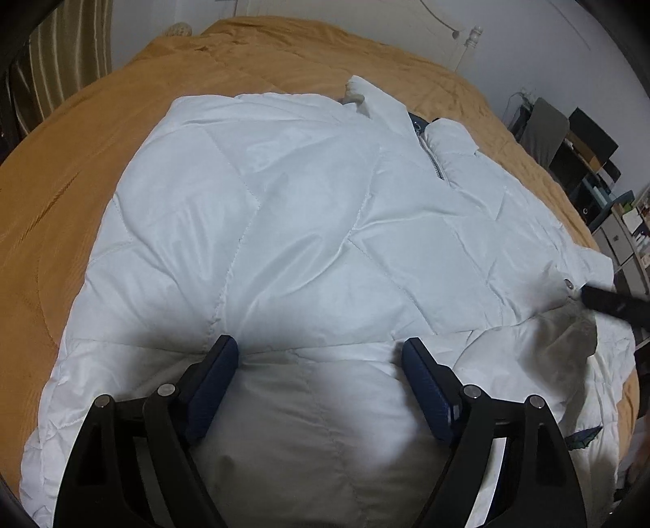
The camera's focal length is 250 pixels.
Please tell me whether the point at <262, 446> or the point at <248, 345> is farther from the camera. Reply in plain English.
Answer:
Looks like the point at <248, 345>.
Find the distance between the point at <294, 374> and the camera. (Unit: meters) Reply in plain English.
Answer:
Roughly 0.102 metres from the viewpoint.
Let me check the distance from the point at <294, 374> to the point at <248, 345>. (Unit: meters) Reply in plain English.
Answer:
roughly 0.025 metres
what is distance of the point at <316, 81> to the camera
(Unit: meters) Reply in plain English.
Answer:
About 0.403 metres.
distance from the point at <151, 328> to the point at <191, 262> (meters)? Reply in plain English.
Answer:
It's about 0.035 metres.
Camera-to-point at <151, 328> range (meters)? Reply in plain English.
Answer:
It's about 0.090 metres away.
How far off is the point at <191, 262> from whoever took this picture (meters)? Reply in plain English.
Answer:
Around 0.105 metres.
